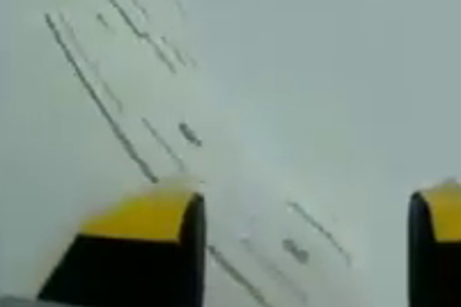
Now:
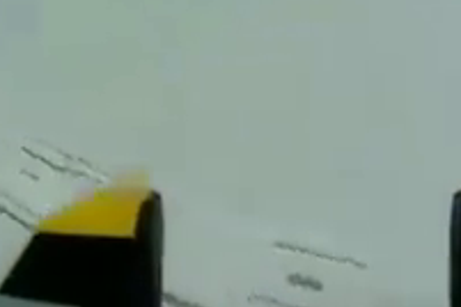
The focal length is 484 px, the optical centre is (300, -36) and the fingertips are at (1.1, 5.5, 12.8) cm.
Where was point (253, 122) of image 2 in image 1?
[341, 66]
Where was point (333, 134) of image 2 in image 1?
[403, 115]
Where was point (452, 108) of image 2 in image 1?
out of view
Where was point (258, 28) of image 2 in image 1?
out of view
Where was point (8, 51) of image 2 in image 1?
out of view
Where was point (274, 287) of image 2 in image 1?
[274, 247]
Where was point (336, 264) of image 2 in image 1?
[321, 237]
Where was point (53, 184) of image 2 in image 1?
[128, 49]
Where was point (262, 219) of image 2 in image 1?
[296, 171]
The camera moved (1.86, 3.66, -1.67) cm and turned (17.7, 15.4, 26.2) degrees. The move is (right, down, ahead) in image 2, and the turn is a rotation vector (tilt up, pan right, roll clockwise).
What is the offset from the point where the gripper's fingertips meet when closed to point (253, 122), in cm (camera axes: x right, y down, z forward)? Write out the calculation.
In image 1: (341, 66)
Lens distortion: small
Without the rotation = (341, 66) rotated by (-17.7, -15.4, -26.2) degrees = (294, 232)
Disparity in y = 232 - 122 = 110 px
Pixels from centre = 232 - (-36) = 268 px
Depth = (focal length * move down - pixels from centre * move ahead) / disparity = (484 * 3.66 - 268 * (-1.67)) / 110 = (1771.44 - (-447.56)) / 110 = 2219 / 110 = 20.2 cm
Right of the camera: about -2.0 cm
Down from the camera: about 6.9 cm
Offset = (right, down, depth) - fingertips = (-2.0, 6.9, 20.2) - (1.1, 5.5, 12.8) = (-3.1, 1.4, 7.4) cm
Between the fingers? no
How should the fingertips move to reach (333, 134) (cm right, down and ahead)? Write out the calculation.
In image 1: (403, 115)
Lens distortion: small
Without the rotation = (403, 115) rotated by (-17.7, -15.4, -26.2) degrees = (377, 246)
Disparity in y = 246 - 134 = 112 px
Pixels from centre = 246 - (-36) = 282 px
Depth = (focal length * move down - pixels from centre * move ahead) / disparity = (484 * 3.66 - 282 * (-1.67)) / 112 = (1771.44 - (-470.94)) / 112 = 2242.38 / 112 = 20.0 cm
Right of the camera: about 1.4 cm
Down from the camera: about 7.3 cm
Offset = (right, down, depth) - fingertips = (1.4, 7.3, 20.0) - (1.1, 5.5, 12.8) = (0.3, 1.8, 7.2) cm
Between the fingers? no
